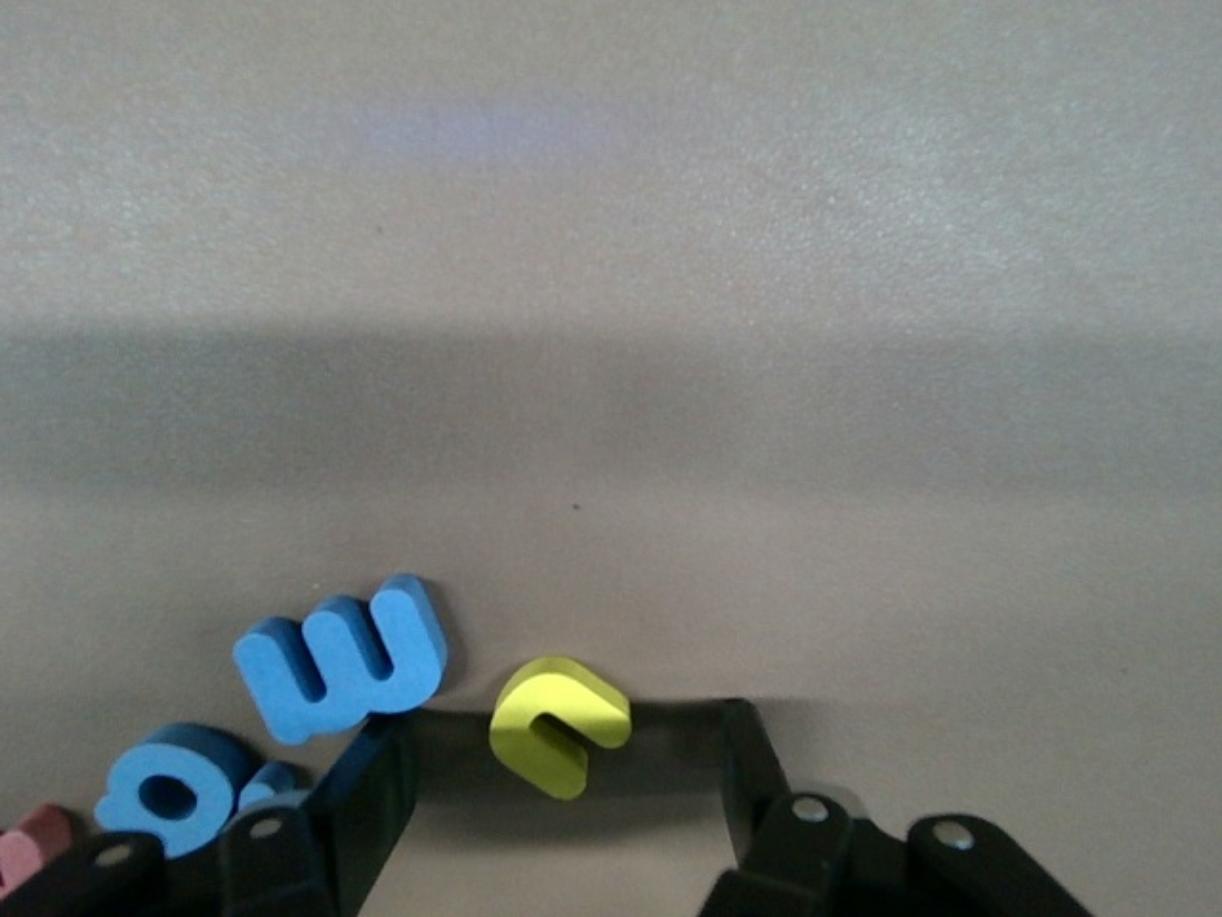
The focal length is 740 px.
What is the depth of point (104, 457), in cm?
13.7
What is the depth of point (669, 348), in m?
0.136
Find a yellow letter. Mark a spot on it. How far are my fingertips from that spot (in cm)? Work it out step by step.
Where the fingertips would meet: pixel (566, 730), depth ≈ 16.4 cm
Yellow letter: pixel (558, 723), depth ≈ 15.0 cm
Forward = object depth - fingertip depth = 15.0 - 16.4 = -1.4 cm
Right of the fingertips ≈ -0.1 cm
Down from the fingertips ≈ -0.7 cm
Total distance = sqrt(forward^2 + right^2 + down^2) = sqrt((-1.4)^2 + (-0.1)^2 + (-0.7)^2) = 1.6 cm
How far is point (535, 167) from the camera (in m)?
0.129
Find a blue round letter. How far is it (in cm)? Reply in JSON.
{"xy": [182, 784], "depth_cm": 15.0}
